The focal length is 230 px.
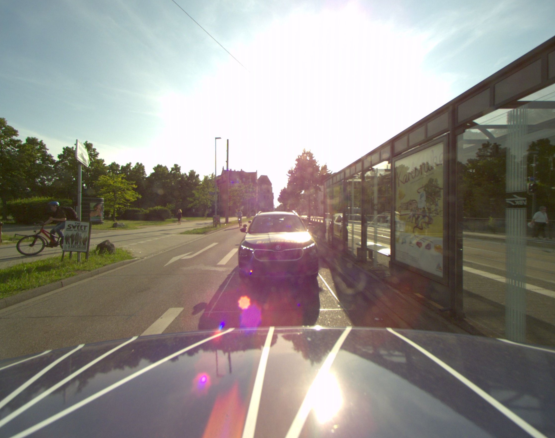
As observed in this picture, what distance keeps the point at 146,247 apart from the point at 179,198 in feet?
166

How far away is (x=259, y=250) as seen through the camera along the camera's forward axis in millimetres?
4659

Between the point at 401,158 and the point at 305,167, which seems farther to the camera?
the point at 305,167

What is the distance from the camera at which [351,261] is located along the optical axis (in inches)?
259

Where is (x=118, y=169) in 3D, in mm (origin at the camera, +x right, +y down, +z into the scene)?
(-29941, -9417, 42048)

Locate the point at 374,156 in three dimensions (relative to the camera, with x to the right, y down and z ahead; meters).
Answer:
(2.06, -1.34, 4.86)

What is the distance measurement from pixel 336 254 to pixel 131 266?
670 centimetres

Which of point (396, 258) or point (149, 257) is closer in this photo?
point (396, 258)

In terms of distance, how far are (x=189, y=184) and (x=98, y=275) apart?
55.9 meters

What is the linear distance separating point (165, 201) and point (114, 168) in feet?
39.3

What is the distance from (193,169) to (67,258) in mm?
57537

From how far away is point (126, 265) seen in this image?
7111 mm

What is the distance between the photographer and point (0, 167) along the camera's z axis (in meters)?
27.8

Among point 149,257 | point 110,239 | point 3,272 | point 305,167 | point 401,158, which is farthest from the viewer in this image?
point 305,167

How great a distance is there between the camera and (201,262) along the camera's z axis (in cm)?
773

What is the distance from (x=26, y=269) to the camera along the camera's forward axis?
6006 millimetres

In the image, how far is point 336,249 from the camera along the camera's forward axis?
7482mm

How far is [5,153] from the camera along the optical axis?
104ft

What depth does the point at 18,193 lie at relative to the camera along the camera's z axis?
1176 inches

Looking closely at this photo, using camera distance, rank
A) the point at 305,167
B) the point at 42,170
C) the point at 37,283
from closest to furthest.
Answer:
the point at 37,283, the point at 305,167, the point at 42,170

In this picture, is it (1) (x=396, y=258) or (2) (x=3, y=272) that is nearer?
(1) (x=396, y=258)

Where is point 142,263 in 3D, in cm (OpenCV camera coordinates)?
(-464, 153, 775)

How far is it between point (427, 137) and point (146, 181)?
60950 mm
